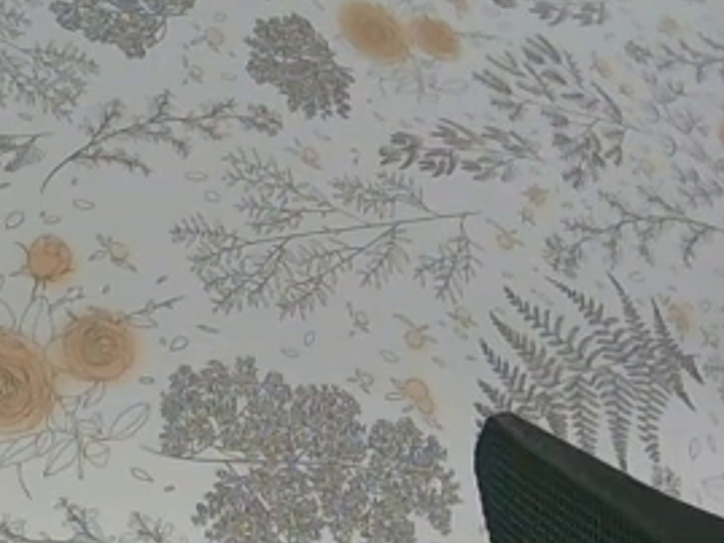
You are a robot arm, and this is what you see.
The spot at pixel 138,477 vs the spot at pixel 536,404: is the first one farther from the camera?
no
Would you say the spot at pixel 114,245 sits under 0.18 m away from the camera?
no
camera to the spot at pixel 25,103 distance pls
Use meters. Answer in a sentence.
The range from the camera to the spot at pixel 25,103 is 0.42 m.
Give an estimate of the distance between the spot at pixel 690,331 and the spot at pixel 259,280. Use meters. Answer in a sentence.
The spot at pixel 690,331 and the spot at pixel 259,280 sit about 0.25 m from each other.
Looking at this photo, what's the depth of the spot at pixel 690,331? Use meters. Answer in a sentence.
The estimated depth of the spot at pixel 690,331 from the camera is 0.57 m.
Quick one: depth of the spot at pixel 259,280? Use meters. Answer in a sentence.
Looking through the camera, the spot at pixel 259,280 is about 0.44 m away.
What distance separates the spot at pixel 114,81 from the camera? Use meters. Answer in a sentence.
The spot at pixel 114,81 is at a depth of 0.45 m.
